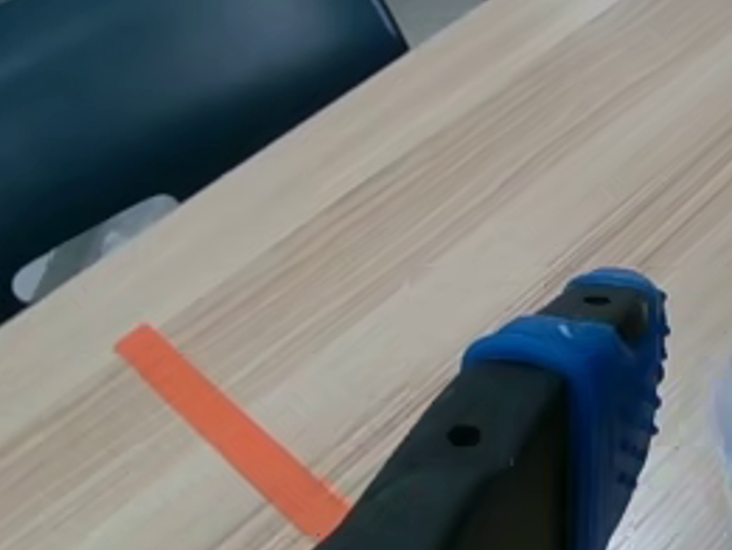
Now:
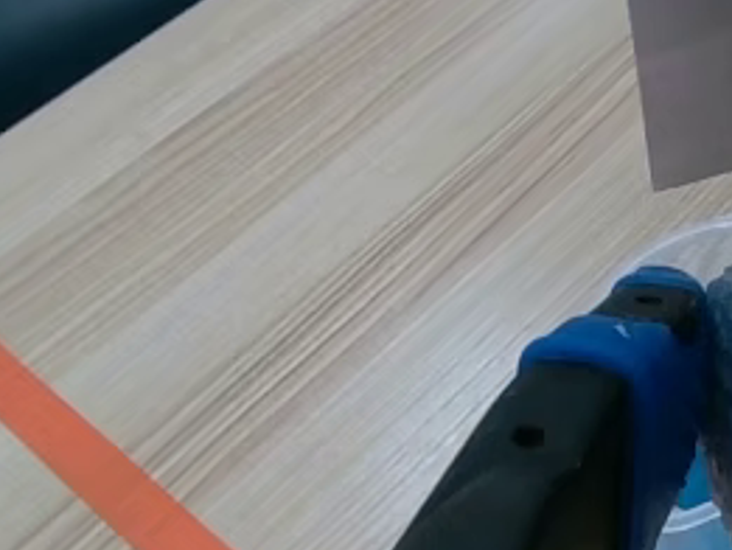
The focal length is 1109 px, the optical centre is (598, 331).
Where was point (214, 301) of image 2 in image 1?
[380, 343]
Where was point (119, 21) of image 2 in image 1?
[289, 96]
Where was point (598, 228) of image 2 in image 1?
[711, 291]
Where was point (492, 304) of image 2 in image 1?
hidden
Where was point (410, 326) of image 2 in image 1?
hidden
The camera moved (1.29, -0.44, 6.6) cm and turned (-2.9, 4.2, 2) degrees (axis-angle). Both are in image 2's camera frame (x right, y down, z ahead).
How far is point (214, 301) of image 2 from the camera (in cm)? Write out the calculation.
Match in image 1: (380, 343)
Lens distortion: small
With the camera's turn undone = (380, 343) rotated by (2.9, -4.2, -2) degrees = (294, 296)
Parallax in x = 294 - 214 = 80 px
Pixels from centre = 294 - 598 = -304 px
Depth = (focal length * move right - pixels from centre * move ahead) / parallax = (1109 * 1.29 - (-304) * 6.6) / 80 = (1430.61 - (-2006.4)) / 80 = 3437.01 / 80 = 43.0 cm
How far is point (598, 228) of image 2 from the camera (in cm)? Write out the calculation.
Match in image 1: (711, 291)
Lens distortion: small
With the camera's turn undone = (711, 291) rotated by (2.9, -4.2, -2) degrees = (627, 232)
Parallax in x = 627 - 598 = 29 px
Pixels from centre = 627 - 598 = 29 px
Depth = (focal length * move right - pixels from centre * move ahead) / parallax = (1109 * 1.29 - 29 * 6.6) / 29 = (1430.61 - 191.4) / 29 = 1239.21 / 29 = 42.7 cm
